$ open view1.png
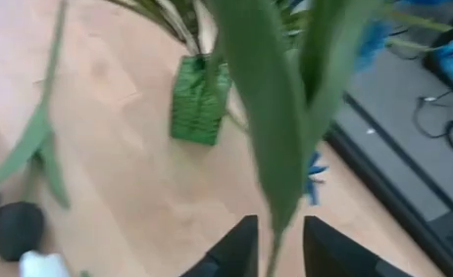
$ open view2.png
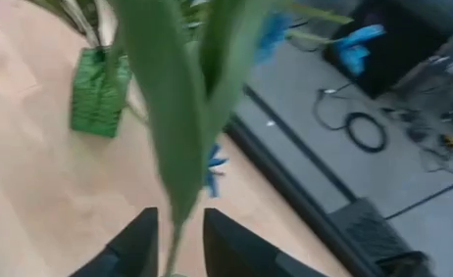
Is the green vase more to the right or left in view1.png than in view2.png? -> right
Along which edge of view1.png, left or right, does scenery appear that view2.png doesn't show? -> left
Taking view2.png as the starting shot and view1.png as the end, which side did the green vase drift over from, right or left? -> left
